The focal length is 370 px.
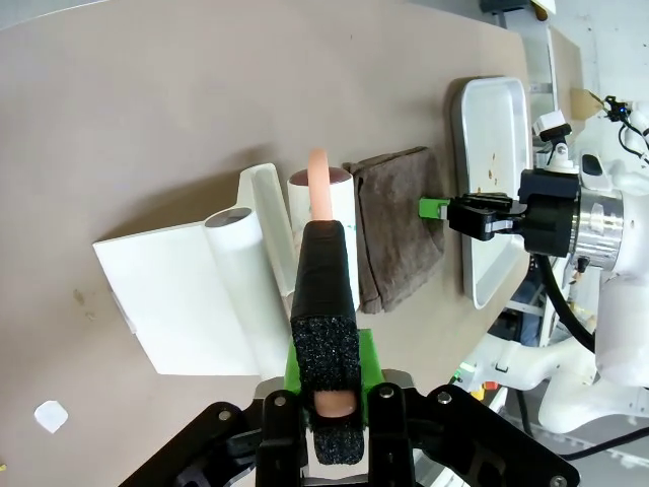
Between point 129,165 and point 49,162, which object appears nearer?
point 49,162

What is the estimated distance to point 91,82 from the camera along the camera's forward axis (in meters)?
0.164

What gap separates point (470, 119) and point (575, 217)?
275 mm

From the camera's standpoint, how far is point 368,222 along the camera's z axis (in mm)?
353

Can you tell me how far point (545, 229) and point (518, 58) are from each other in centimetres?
56.3

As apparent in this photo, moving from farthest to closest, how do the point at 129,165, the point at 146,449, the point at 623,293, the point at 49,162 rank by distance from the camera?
the point at 623,293, the point at 146,449, the point at 129,165, the point at 49,162

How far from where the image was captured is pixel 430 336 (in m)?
0.523

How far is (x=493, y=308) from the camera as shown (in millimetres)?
729

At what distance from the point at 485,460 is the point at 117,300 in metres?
0.216

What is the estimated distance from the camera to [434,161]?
0.425 metres

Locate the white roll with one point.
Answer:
[347, 223]

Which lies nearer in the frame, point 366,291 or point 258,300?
point 258,300

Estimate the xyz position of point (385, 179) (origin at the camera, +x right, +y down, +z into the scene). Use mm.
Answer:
(54, -84, 359)

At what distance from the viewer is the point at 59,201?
0.168 meters

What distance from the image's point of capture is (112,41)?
0.164 metres

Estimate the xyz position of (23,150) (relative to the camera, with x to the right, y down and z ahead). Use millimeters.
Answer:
(-171, -62, 145)

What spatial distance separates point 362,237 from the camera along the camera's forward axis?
1.154ft

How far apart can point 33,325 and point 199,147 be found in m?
0.157
